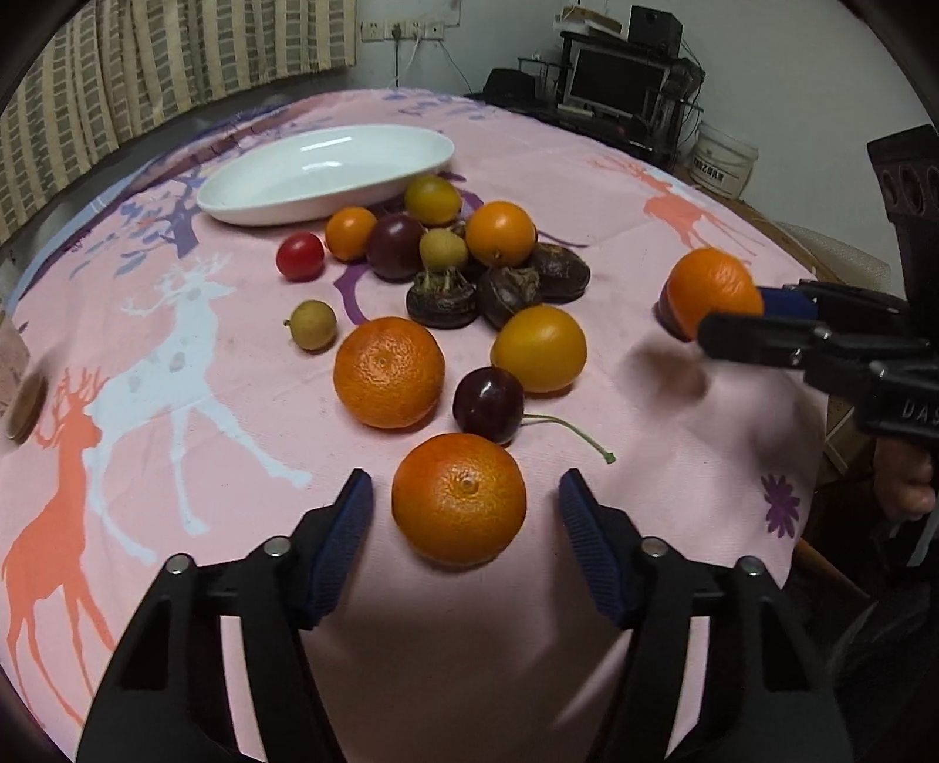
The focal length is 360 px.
Which of the two, the small tan fruit at 313,324 or the orange at 459,499, is wider in reality?
The orange.

Relative to the red tomato at 300,256, is the orange at 459,499 on the left or the right in the image?
Right.

Seen from the wrist camera, is moving the small tan fruit at 313,324 toward the orange at 459,499 a move to the right or to the left?
Right.

Moving the smooth yellow-orange fruit at 539,348 toward the small tan fruit at 313,324: is that a move to the left or to the right in this view?
Left.

